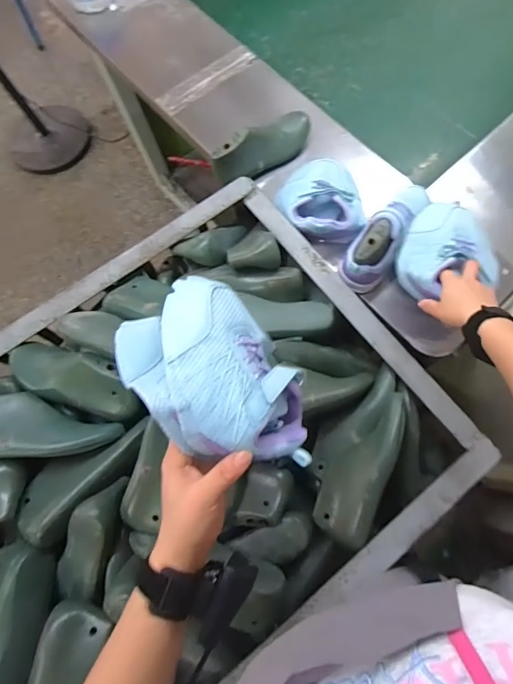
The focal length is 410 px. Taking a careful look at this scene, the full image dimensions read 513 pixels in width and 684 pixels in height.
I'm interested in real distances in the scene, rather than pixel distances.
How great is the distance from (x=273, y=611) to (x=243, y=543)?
3.48 inches

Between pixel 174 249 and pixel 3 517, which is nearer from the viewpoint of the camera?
pixel 3 517

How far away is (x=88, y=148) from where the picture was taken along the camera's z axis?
1.66 m

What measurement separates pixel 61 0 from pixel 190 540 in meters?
1.19

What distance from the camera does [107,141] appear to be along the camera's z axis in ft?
5.43

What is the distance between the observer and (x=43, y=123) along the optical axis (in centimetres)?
156.5

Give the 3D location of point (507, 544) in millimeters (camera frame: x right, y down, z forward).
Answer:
(719, 568, 1162)

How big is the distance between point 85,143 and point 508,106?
150.1 cm

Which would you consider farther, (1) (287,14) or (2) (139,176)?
(2) (139,176)

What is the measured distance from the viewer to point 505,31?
0.88 meters

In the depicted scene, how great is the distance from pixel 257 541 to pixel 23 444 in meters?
0.34

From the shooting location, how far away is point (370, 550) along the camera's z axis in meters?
0.56

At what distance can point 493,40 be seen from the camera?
0.88m

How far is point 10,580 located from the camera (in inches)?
22.86

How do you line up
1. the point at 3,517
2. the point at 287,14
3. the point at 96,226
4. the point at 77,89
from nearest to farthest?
1. the point at 3,517
2. the point at 287,14
3. the point at 96,226
4. the point at 77,89

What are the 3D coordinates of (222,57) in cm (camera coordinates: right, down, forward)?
(-7.3, -63.8, 88.0)

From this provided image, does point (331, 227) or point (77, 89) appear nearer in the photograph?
point (331, 227)

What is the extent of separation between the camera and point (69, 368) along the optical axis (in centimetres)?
62.2

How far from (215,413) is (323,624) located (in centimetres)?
21.6

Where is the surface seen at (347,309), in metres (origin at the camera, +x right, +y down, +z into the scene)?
(0.150, -0.056, 0.652)

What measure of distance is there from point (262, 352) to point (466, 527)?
1157 millimetres

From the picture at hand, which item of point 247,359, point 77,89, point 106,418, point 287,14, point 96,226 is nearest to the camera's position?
point 247,359

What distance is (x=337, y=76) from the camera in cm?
87.6
